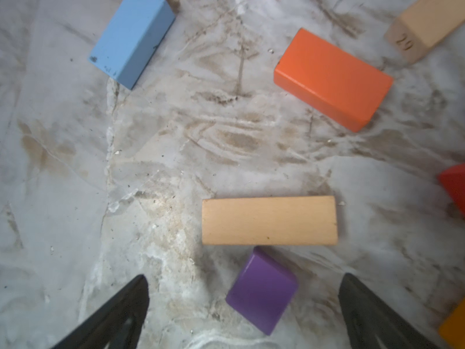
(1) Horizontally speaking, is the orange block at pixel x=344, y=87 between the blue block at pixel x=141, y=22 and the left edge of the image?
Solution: no
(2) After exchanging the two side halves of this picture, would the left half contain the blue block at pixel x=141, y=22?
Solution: no
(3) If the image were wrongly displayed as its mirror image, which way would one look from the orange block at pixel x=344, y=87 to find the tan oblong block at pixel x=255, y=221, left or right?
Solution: right
